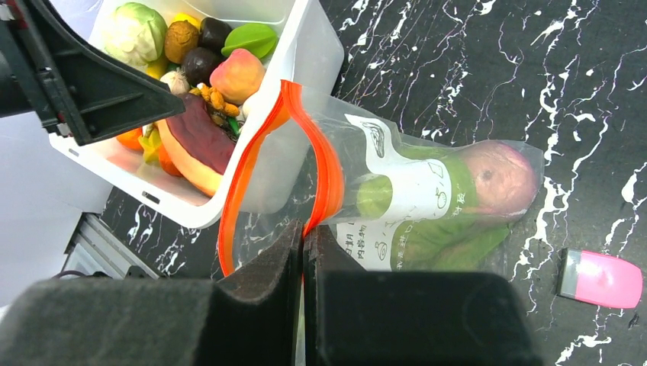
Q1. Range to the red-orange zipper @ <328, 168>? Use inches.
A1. The red-orange zipper @ <328, 168> sits about 5.2 inches away.

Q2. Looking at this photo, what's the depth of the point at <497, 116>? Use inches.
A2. Looks like 14.1 inches.

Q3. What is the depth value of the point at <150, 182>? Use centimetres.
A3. It's about 39.0 centimetres away.

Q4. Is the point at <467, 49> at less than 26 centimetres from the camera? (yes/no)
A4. no

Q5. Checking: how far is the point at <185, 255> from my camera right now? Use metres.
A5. The camera is 0.532 metres from the point at <185, 255>.

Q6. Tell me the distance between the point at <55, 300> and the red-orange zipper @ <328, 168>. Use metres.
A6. Looks like 0.105 metres.

